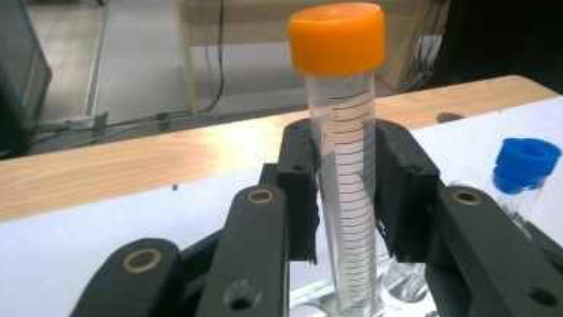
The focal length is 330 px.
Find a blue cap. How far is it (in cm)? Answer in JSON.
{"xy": [529, 156], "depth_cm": 13.0}
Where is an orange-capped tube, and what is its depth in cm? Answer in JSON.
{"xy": [337, 30], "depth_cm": 7.2}
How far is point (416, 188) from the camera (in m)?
0.080
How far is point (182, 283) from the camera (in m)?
0.061
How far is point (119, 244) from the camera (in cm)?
21.8
